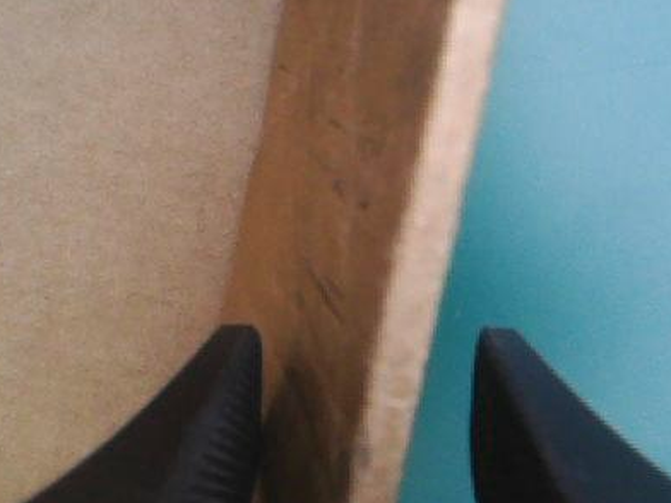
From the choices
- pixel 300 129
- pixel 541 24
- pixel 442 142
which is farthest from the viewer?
pixel 541 24

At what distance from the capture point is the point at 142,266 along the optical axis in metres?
0.190

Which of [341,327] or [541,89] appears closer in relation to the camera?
[341,327]

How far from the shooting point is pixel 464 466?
0.190m

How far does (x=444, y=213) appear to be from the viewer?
87 mm

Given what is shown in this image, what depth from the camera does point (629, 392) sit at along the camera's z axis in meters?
0.184

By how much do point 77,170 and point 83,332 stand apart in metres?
0.036

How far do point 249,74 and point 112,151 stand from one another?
35 millimetres

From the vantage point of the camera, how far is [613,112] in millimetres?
177

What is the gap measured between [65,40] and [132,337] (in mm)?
67

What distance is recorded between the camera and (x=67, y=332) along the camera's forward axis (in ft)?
0.630

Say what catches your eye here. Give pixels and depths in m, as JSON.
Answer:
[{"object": "tray floor", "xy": [36, 137], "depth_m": 0.189}]

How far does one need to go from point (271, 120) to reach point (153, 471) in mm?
99

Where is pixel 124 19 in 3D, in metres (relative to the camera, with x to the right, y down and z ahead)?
(-0.046, -0.051, 0.183)

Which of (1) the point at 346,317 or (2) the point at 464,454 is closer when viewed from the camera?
(1) the point at 346,317

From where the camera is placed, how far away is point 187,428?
9.2 centimetres

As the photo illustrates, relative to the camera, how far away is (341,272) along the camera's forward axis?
0.351 ft

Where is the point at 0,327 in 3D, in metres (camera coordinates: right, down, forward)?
(-0.074, 0.016, 0.192)
